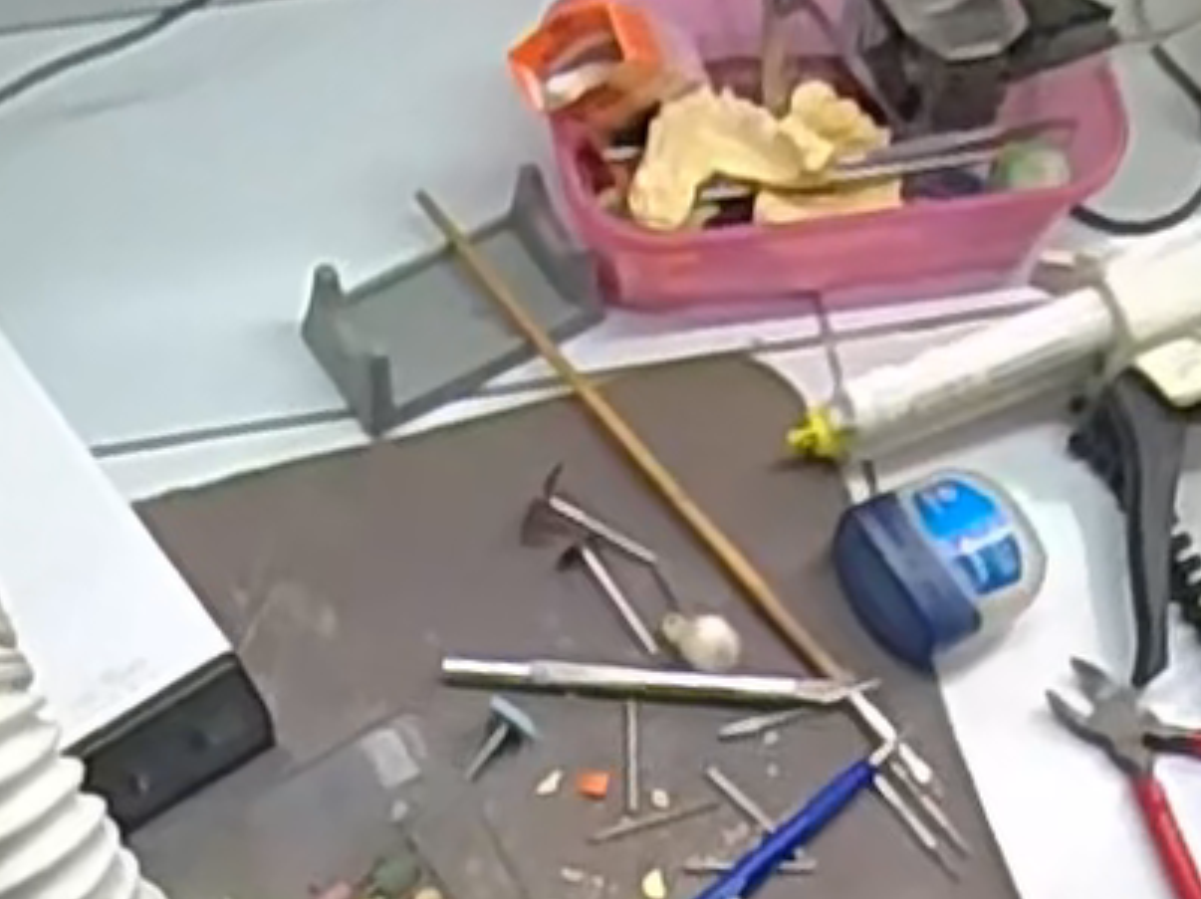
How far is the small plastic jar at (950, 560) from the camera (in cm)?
66.2
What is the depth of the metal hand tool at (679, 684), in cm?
65.8
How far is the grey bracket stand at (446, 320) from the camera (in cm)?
70.0
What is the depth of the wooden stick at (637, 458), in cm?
68.9
